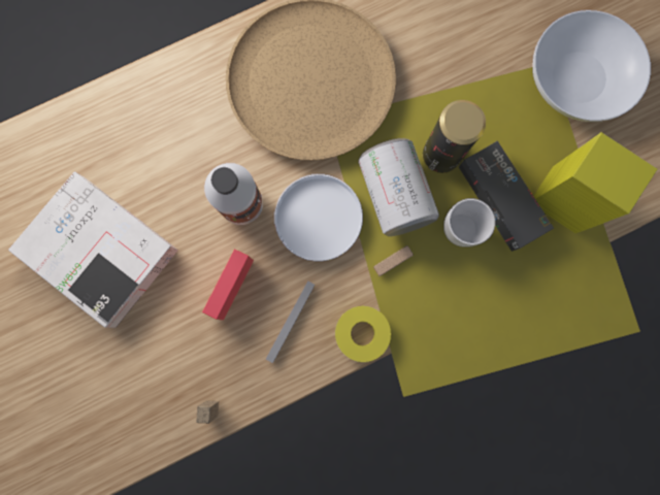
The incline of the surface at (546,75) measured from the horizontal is 29°.
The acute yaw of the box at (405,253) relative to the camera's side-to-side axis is 32°.
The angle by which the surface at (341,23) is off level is 22°.
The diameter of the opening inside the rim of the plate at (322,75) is 0.224 meters.
